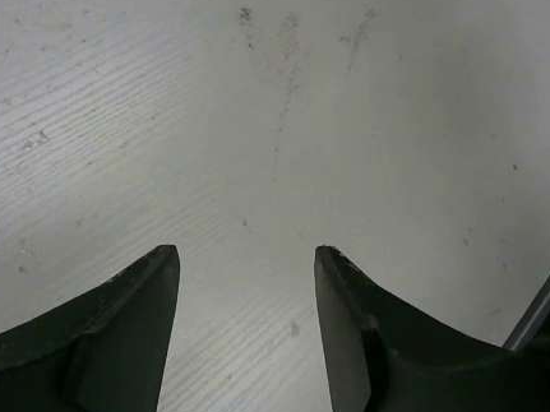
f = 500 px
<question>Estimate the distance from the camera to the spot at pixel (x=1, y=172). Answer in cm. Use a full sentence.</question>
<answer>The distance between the camera and the spot at pixel (x=1, y=172) comes out to 19.7 centimeters.</answer>
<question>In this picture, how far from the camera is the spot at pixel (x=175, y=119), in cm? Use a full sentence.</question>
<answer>In this image, the depth of the spot at pixel (x=175, y=119) is roughly 24.2 centimeters.</answer>
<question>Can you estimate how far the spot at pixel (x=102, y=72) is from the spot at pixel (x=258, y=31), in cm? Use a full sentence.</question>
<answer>Measured in 3D, the distance from the spot at pixel (x=258, y=31) to the spot at pixel (x=102, y=72) is 9.4 centimeters.</answer>
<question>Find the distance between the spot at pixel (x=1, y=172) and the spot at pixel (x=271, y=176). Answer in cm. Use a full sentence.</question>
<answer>From the spot at pixel (x=1, y=172) to the spot at pixel (x=271, y=176) it is 12.9 centimeters.</answer>
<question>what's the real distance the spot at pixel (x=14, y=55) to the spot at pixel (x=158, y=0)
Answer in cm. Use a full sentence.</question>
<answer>The estimated distance from the spot at pixel (x=158, y=0) to the spot at pixel (x=14, y=55) is 7.7 centimeters.</answer>
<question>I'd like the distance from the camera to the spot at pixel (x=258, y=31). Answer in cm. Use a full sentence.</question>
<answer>The camera depth at the spot at pixel (x=258, y=31) is 27.7 centimeters.</answer>
